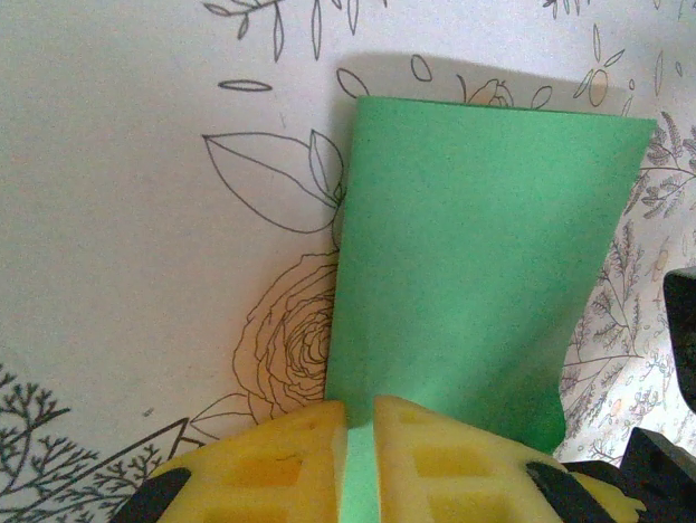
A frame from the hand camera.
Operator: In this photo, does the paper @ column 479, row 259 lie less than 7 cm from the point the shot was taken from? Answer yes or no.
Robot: no
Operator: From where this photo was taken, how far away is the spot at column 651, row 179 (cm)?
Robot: 15.0 cm
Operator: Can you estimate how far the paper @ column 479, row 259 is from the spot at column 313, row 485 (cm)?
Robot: 5.8 cm
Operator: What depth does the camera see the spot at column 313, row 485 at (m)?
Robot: 0.067 m
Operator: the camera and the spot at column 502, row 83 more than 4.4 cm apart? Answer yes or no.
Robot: yes
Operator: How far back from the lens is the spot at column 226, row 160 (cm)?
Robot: 6.4 cm
